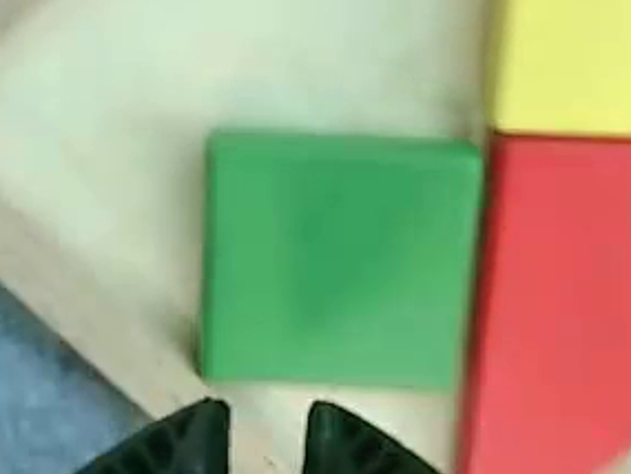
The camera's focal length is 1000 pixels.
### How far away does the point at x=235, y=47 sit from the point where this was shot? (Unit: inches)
~5.4 inches.

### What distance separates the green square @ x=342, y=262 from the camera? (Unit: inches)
~5.4 inches.

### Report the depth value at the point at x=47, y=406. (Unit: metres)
~0.157 metres.

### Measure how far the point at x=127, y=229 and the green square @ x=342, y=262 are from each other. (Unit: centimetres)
~3.2 centimetres.

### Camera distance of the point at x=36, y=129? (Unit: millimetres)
~140 millimetres.

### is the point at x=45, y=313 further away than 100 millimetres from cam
Yes.

